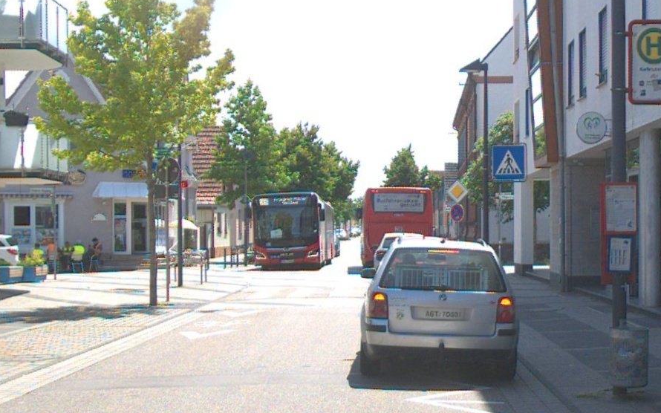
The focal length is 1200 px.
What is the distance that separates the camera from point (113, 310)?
25.1 metres

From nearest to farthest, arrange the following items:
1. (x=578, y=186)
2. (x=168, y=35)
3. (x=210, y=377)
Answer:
(x=210, y=377) < (x=168, y=35) < (x=578, y=186)

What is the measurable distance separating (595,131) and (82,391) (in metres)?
14.0

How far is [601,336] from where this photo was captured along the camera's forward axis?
17.4 metres

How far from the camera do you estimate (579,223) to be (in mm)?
29447

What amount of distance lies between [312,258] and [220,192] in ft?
84.3

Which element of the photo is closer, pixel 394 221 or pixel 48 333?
pixel 48 333

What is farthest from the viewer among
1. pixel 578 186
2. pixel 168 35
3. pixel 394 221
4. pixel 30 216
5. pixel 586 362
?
pixel 30 216

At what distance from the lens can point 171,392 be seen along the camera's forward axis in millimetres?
11789

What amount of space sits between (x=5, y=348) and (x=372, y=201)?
26.8m

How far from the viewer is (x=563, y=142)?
29622mm

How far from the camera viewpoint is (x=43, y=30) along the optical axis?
29804 millimetres

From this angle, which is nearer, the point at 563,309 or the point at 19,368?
the point at 19,368

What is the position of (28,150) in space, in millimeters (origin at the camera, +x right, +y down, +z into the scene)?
(-7253, -1272, 29653)

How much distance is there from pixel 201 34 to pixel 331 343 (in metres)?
11.2

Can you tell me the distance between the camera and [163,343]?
17.7 m

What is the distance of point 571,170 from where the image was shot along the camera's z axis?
2949 centimetres

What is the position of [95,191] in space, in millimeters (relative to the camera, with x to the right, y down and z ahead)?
(-9768, -596, 51018)

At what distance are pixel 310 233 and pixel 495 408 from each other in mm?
36347

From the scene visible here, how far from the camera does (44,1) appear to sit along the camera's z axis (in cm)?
2985

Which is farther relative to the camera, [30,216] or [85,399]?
[30,216]

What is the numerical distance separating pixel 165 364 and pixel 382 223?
28.6 meters

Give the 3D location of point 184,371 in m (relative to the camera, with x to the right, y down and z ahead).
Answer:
(-1.62, 1.76, 13.54)
